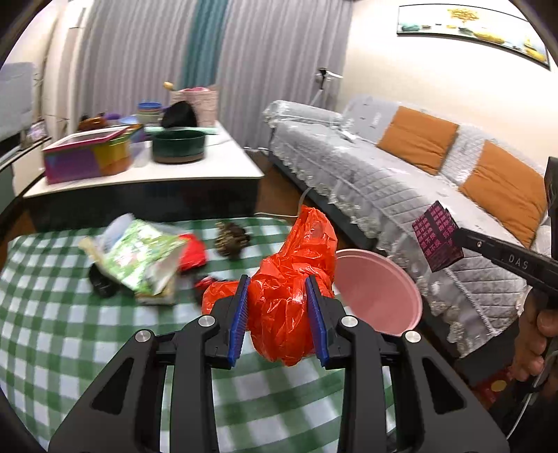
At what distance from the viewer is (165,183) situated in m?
0.361

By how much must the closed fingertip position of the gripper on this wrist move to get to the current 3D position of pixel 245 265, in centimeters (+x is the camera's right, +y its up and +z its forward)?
(-5.6, -2.8, 22.1)

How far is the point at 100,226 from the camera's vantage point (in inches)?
13.32

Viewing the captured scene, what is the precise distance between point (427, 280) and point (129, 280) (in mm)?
761

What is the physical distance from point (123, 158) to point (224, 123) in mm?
1947

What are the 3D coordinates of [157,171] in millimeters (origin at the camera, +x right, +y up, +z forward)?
(-247, 114, 377)

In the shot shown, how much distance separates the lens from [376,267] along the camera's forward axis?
49.9cm

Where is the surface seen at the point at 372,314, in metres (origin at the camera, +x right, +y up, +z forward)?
(0.263, -0.244, 0.525)

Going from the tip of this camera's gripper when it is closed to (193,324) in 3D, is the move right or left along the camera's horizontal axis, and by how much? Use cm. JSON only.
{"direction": "left", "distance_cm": 3.4}

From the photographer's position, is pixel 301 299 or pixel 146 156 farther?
pixel 146 156

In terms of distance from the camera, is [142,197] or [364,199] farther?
[364,199]

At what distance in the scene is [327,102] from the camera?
83.38 inches

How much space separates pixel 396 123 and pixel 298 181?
81.9 centimetres

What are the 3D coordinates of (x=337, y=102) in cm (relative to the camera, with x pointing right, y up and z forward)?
(67.8, 143.8, 212.2)

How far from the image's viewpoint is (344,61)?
188.2 cm

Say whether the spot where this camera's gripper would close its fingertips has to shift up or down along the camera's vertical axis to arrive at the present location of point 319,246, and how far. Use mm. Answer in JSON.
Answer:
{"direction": "up", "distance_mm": 20}

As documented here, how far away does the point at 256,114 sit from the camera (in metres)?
2.067

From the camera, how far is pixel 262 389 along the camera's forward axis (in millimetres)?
187

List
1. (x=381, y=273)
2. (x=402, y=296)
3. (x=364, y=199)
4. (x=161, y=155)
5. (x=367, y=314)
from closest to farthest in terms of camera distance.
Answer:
(x=161, y=155), (x=402, y=296), (x=381, y=273), (x=367, y=314), (x=364, y=199)

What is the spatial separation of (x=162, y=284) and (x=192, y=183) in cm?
21.9

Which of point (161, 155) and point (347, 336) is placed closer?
point (347, 336)

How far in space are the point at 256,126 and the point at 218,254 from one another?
2124mm

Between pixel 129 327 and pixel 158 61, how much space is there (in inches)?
89.46

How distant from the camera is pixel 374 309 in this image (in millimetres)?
521

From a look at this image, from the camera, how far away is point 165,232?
367 millimetres

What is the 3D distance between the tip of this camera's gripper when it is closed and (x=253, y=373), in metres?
0.153

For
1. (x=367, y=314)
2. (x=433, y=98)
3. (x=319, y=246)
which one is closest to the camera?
(x=319, y=246)
